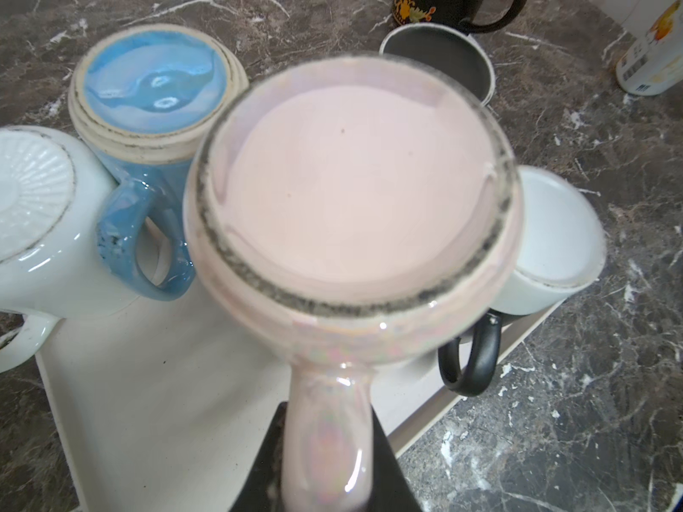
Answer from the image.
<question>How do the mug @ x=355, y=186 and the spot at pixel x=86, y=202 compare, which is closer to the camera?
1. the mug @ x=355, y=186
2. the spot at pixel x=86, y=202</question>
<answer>1.</answer>
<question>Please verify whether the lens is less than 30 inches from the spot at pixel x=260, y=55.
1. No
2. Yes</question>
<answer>2.</answer>
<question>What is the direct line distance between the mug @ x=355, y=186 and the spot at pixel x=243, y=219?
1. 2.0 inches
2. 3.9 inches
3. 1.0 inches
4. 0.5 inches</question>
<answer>3.</answer>
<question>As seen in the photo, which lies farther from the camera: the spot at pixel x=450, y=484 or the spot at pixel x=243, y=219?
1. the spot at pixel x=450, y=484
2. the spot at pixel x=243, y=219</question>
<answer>1.</answer>
